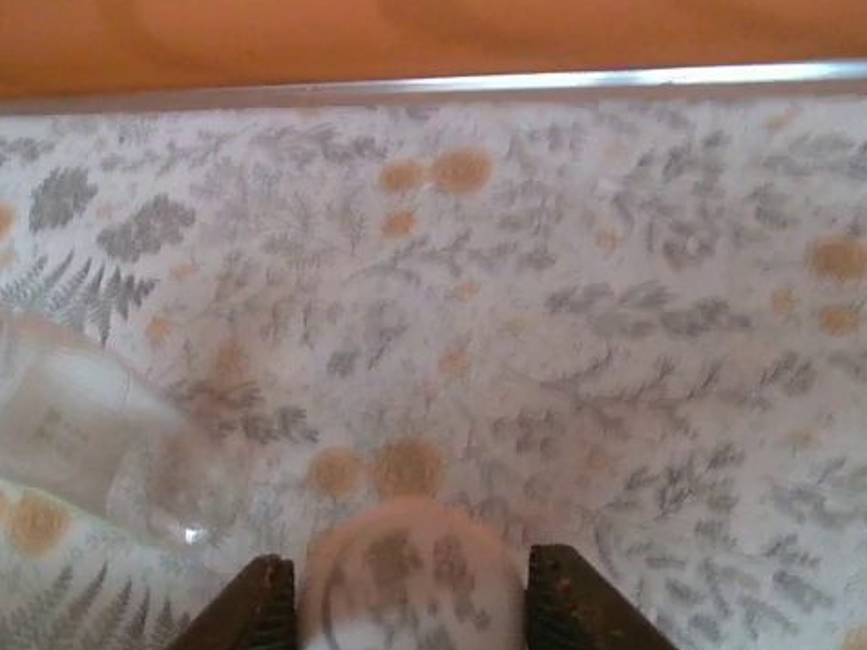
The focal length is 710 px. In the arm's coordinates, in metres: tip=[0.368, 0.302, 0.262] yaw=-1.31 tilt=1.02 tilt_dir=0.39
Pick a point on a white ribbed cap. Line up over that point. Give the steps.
White ribbed cap: at (413, 597)
Where the gripper would land: (411, 586)
Gap right in the picture ≈ 0.001 m
Gap up in the picture ≈ -0.001 m
Picture right, in the arm's axes = (cos(yaw), sin(yaw)) = (cos(-1.31), sin(-1.31)) = (0.258, -0.966)
Picture up, in the arm's axes = (-sin(yaw), cos(yaw)) = (0.966, 0.258)
Move = gap right × picture right + gap up × picture up = 0.001 × (0.258, -0.966) + (-0.001) × (0.966, 0.258) = (-0.001, -0.001) m
New position = tip + move = (0.368, 0.302) + (-0.001, -0.001) = (0.367, 0.301) m
Distance to move = √((-0.001)² + (-0.001)²) = 0.001 m
Lined up to begin with (within 0.02 m)? 0.001 < 0.02, so yes
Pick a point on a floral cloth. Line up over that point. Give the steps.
Floral cloth: at (659, 336)
Where the gripper would land: (411, 586)
Gap right in the picture ≈ 0.085 m
Gap up in the picture ≈ 0.177 m
Picture right, in the arm's axes = (cos(yaw), sin(yaw)) = (cos(-1.31), sin(-1.31)) = (0.258, -0.966)
Picture up, in the arm's axes = (-sin(yaw), cos(yaw)) = (0.966, 0.258)
Move = gap right × picture right + gap up × picture up = 0.085 × (0.258, -0.966) + 0.177 × (0.966, 0.258) = (0.193, -0.036) m
New position = tip + move = (0.368, 0.302) + (0.193, -0.036) = (0.561, 0.266) m
Distance to move = √(0.193² + (-0.036)²) = 0.196 m
Lined up to begin with (within 0.02 m)? 0.196 ≥ 0.02, so no
